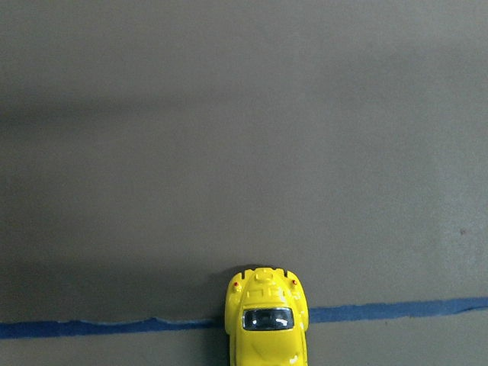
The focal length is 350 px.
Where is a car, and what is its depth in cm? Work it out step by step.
Position in the image: (267, 310)
Edge pixels: (225, 316), (308, 316)
Apparent span = 308 − 225 = 83 px
Physical span ≈ 4.6 cm
Depth = focal length × physical span ÷ apparent span = 350 × 4.6 ÷ 83 = 19.4 cm
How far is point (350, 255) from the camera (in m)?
0.216
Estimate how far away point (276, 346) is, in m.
0.178
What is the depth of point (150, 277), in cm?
21.5
